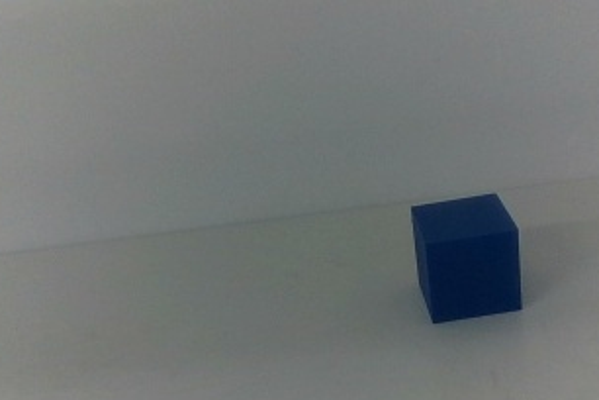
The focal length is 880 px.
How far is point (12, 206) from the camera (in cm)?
66.1
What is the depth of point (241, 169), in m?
0.65
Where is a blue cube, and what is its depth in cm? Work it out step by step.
Position in the image: (464, 228)
Edge pixels: (460, 201), (477, 315)
Size in pixels = √((477 − 460)² + (315 − 201)²) = 115 px
Real size ≈ 6.4 cm
Distance = focal length × real size ÷ size in pixels = 880 × 6.4 ÷ 115 = 49.0 cm
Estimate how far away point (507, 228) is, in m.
0.46
